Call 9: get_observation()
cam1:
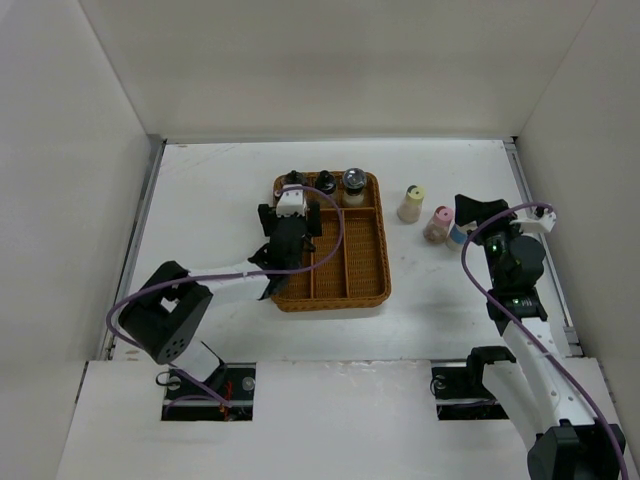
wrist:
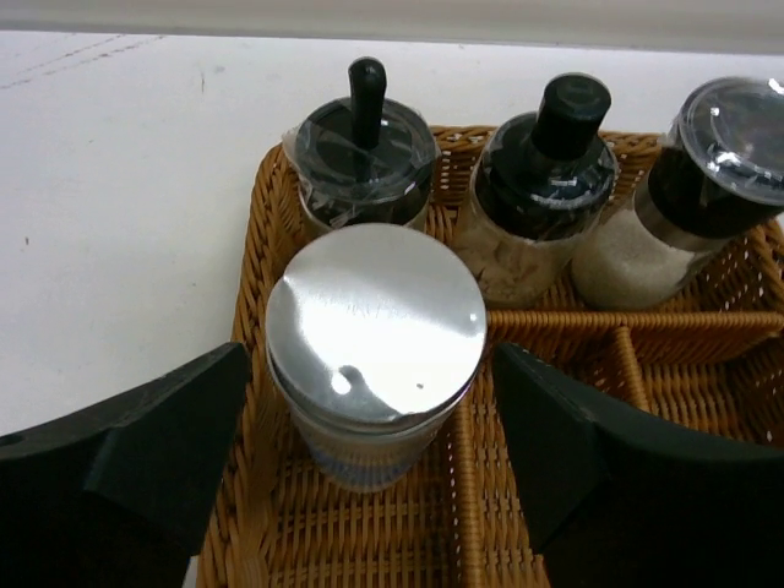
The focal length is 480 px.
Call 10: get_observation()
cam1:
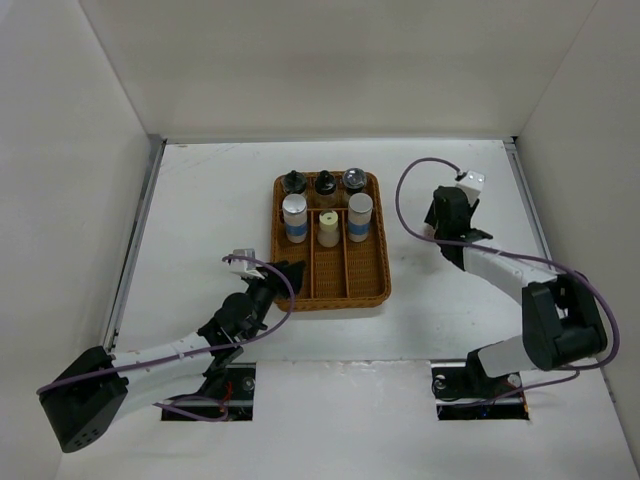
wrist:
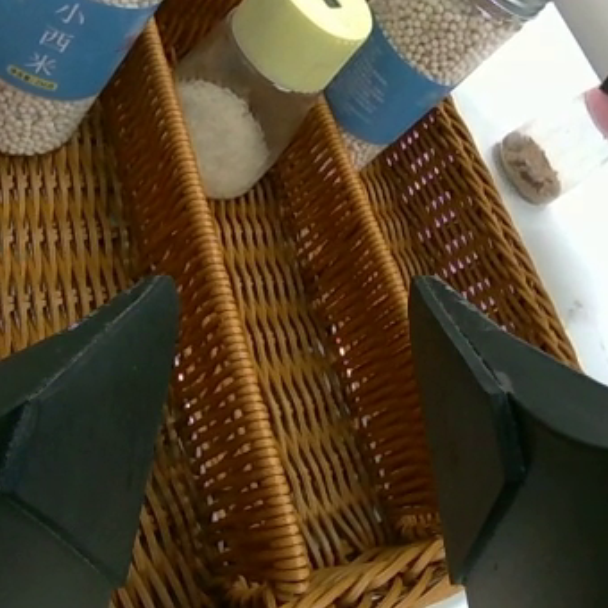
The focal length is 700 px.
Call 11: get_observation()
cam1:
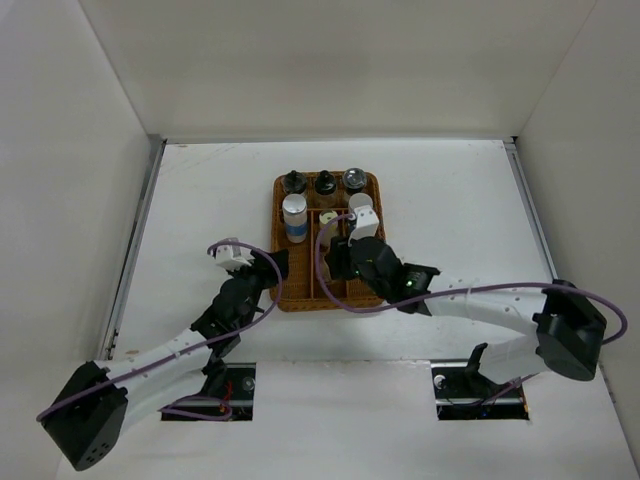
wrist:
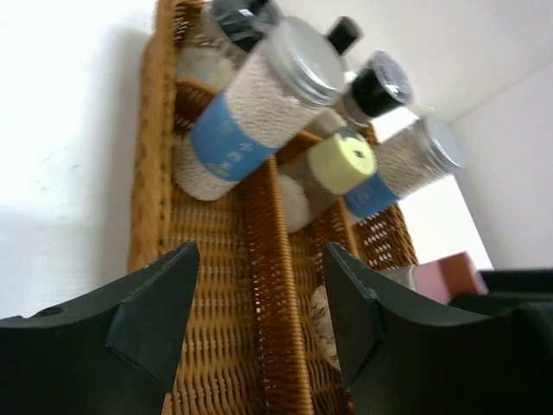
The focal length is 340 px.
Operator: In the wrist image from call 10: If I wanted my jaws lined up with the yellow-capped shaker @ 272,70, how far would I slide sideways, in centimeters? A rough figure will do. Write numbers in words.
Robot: One centimetre to the left.
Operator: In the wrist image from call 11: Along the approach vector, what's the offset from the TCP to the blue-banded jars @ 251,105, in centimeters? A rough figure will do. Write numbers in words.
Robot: Ten centimetres.
